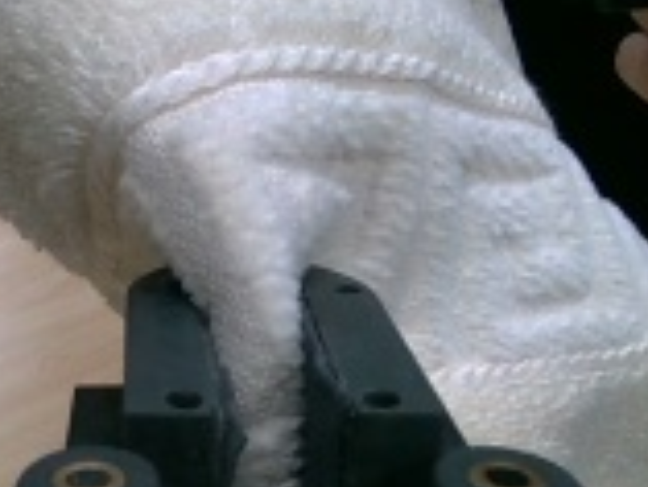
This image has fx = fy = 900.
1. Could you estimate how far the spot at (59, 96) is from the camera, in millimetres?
107 millimetres.
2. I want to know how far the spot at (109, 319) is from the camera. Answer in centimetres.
53.2 centimetres.
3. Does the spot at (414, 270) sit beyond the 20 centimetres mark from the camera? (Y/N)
N.
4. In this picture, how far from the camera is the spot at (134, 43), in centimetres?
10.6 centimetres.
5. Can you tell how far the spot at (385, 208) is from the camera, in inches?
4.8 inches.
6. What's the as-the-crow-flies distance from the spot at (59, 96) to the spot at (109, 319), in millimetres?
440 millimetres.
